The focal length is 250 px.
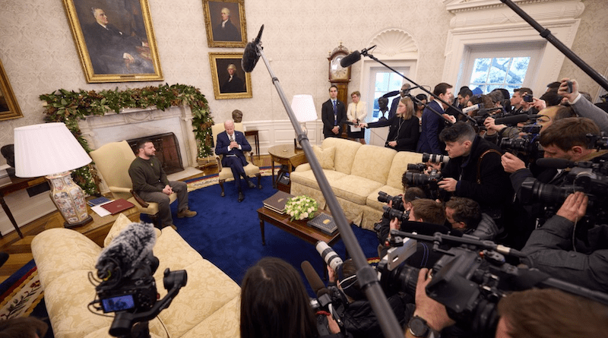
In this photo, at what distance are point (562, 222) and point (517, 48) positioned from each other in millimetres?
5007

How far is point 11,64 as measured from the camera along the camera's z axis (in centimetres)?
368

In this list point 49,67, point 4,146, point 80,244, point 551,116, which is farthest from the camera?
point 49,67

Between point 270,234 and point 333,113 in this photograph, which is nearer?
point 270,234

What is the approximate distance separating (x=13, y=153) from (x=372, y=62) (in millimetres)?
6544

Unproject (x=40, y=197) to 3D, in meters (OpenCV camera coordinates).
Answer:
(-4.11, 0.44, 3.96)

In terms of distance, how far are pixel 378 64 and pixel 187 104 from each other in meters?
4.52

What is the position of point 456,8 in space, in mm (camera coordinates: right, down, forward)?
(2894, -3046, 4824)

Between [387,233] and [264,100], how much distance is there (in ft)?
17.6

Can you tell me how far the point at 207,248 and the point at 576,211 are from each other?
3325mm

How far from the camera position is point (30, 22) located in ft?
12.5

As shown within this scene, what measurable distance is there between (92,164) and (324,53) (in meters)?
5.32

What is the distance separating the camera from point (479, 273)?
792 millimetres

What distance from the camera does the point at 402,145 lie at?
395cm

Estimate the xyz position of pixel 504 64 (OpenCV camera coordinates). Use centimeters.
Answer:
(389, -202, 493)

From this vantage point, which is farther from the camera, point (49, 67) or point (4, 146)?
point (49, 67)

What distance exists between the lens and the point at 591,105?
6.50 feet

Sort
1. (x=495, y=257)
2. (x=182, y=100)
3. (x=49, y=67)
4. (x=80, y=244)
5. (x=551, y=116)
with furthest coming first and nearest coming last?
(x=182, y=100) → (x=49, y=67) → (x=551, y=116) → (x=80, y=244) → (x=495, y=257)

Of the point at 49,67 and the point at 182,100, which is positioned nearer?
the point at 49,67

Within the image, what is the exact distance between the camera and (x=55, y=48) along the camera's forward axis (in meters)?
4.07

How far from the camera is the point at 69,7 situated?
4035 millimetres

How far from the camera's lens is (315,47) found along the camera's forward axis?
6242mm

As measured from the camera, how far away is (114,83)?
4.72m
